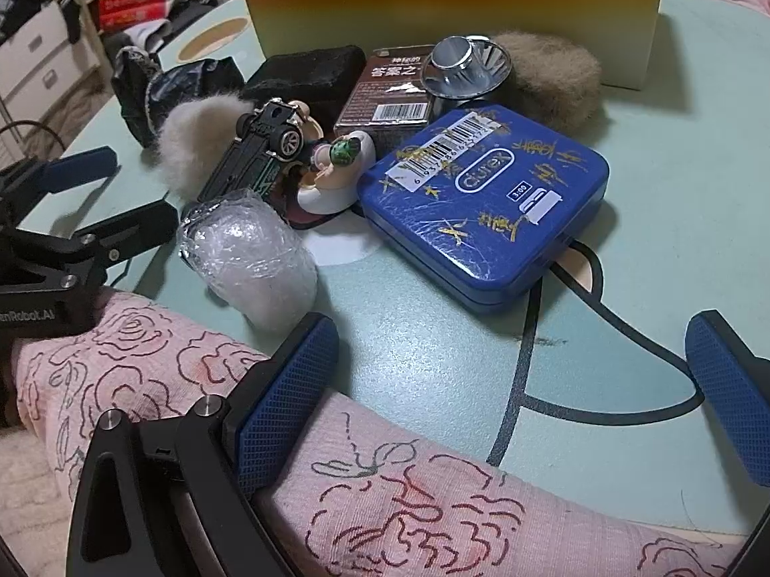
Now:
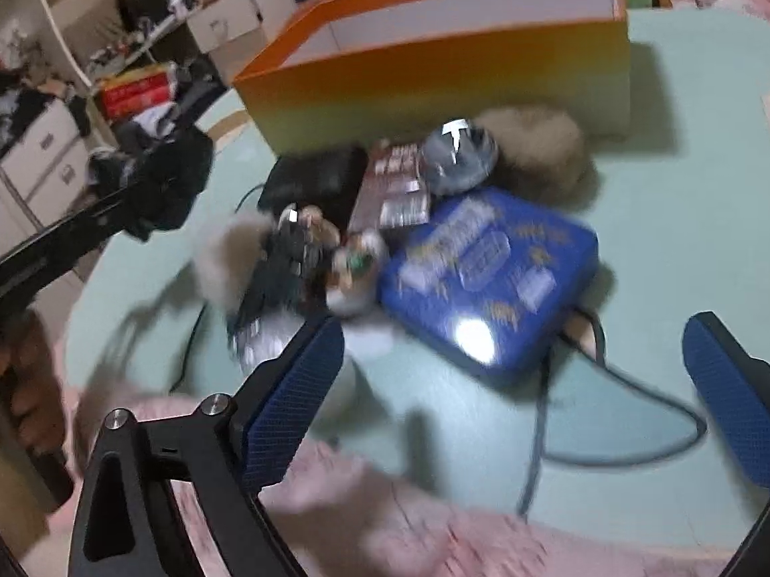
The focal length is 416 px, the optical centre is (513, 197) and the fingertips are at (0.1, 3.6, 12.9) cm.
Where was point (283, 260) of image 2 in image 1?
[258, 145]
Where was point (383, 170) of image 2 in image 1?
[382, 74]
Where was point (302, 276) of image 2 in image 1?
[275, 164]
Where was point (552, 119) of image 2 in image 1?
[570, 51]
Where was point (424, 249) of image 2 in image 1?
[417, 152]
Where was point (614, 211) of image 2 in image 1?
[623, 154]
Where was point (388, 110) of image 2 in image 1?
[395, 20]
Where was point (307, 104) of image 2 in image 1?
[309, 5]
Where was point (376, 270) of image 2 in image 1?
[360, 169]
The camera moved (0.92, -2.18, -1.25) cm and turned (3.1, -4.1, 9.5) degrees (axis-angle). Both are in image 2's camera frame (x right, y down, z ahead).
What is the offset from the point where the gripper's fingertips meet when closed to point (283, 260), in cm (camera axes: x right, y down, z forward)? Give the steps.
Match in image 1: (258, 145)
Lens distortion: too large to triangulate
Depth ~ 14.2 cm
Right of the camera ~ -8.9 cm
Down from the camera ~ 2.4 cm
Offset = (right, down, depth) - fingertips = (-8.9, 2.4, 14.2) - (0.1, 3.6, 12.9) = (-9.0, -1.2, 1.3) cm
Between the fingers? no
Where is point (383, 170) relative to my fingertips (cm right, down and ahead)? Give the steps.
Match in image 1: (382, 74)
Lens distortion: too large to triangulate
Depth ~ 18.2 cm
Right of the camera ~ -5.9 cm
Down from the camera ~ -1.2 cm
Offset = (right, down, depth) - fingertips = (-5.9, -1.2, 18.2) - (0.1, 3.6, 12.9) = (-6.0, -4.8, 5.3) cm
Between the fingers? no
